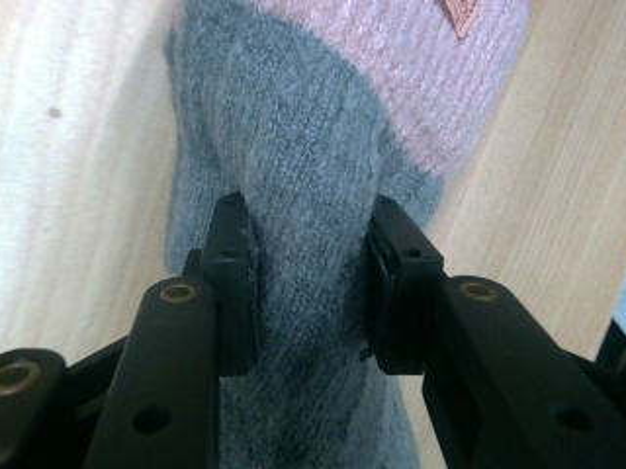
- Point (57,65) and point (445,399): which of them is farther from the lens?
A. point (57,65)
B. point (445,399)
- A.
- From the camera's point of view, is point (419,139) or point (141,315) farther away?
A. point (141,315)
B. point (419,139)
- B.
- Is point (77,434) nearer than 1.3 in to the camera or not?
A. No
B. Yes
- A.
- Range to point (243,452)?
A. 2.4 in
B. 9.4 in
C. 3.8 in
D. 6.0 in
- C.
